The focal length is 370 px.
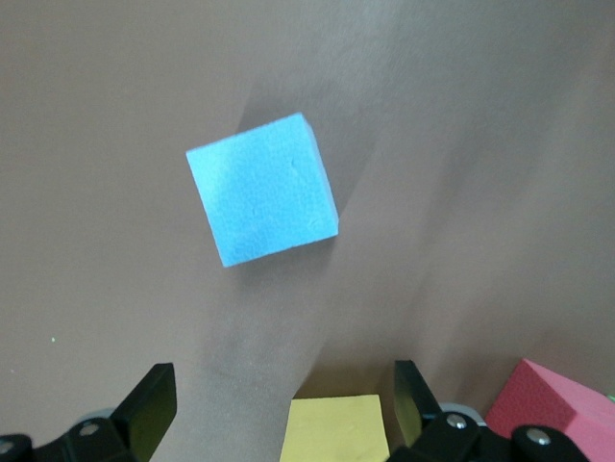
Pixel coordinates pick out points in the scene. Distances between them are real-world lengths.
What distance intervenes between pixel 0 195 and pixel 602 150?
0.389m

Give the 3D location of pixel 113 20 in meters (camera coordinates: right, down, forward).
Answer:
(-0.123, -0.133, 0.231)

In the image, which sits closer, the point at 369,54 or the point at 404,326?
the point at 369,54

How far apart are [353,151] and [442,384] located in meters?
0.163

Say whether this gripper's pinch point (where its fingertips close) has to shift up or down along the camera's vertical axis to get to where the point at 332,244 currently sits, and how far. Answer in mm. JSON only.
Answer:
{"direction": "up", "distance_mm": 52}

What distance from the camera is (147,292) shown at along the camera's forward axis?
0.255 metres

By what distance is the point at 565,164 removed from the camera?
22.0 cm

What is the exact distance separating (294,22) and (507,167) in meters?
0.155

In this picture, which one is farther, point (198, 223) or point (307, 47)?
point (198, 223)

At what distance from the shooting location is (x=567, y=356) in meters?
0.236

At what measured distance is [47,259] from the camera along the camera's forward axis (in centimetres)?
25.9

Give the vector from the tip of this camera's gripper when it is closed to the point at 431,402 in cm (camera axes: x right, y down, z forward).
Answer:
(4.9, -0.6, -4.7)

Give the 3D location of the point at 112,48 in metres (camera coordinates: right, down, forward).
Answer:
(-0.125, -0.117, 0.234)

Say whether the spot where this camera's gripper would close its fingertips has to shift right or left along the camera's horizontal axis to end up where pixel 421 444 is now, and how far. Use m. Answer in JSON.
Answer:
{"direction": "right", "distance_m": 0.038}

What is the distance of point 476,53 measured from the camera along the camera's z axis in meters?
0.216

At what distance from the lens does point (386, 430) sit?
0.253 meters

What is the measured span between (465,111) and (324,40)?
9.4 centimetres

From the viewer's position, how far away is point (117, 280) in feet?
0.840

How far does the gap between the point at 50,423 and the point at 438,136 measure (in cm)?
34.4

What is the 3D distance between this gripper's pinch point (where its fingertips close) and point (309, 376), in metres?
0.098

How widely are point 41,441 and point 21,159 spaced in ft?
0.690

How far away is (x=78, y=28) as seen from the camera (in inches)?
9.20

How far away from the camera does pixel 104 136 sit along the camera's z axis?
242 mm

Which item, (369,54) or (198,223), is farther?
(198,223)

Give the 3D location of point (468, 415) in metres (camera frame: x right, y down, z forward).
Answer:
(0.045, 0.052, 0.105)
